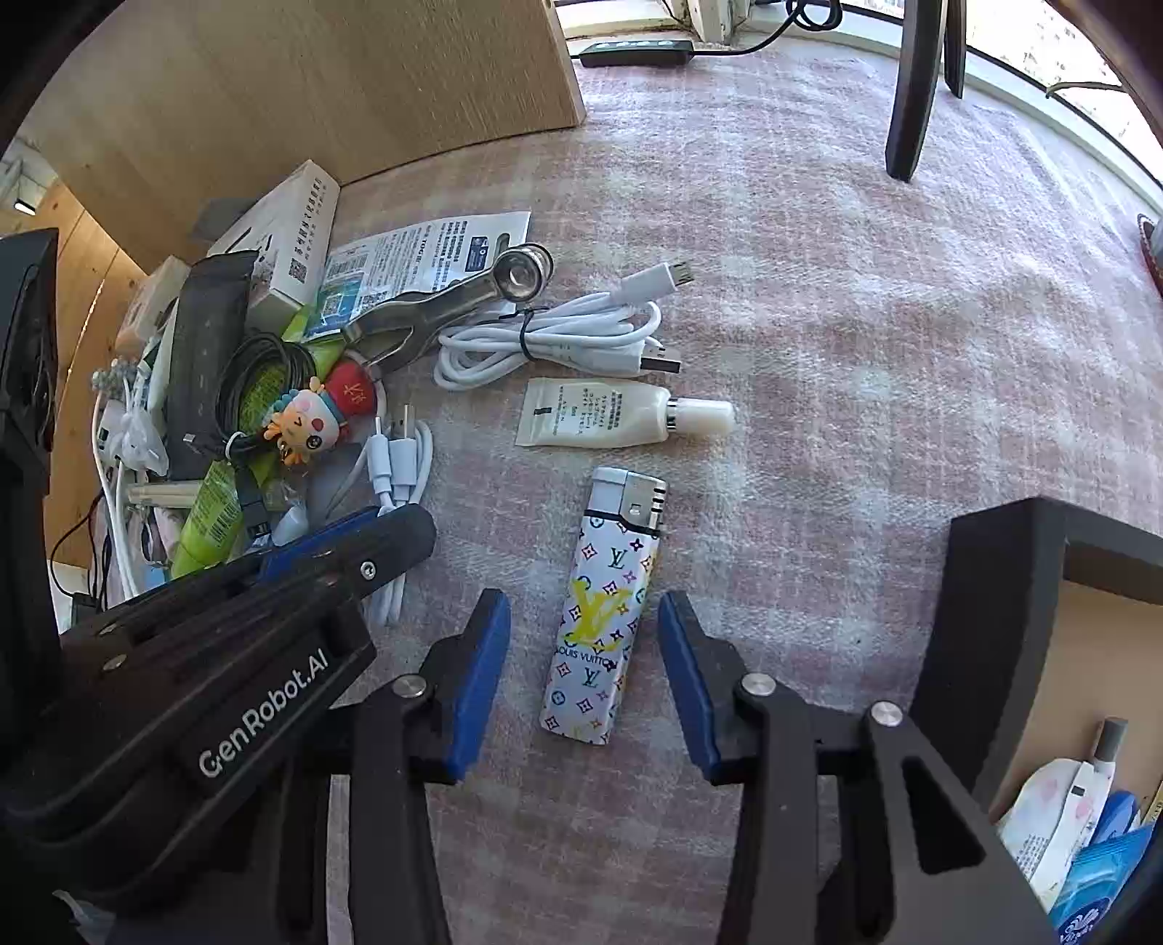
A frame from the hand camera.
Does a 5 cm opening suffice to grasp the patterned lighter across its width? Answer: yes
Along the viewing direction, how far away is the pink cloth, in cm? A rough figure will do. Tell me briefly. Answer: 13 cm, roughly.
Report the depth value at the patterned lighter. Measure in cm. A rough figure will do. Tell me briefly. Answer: 12 cm.
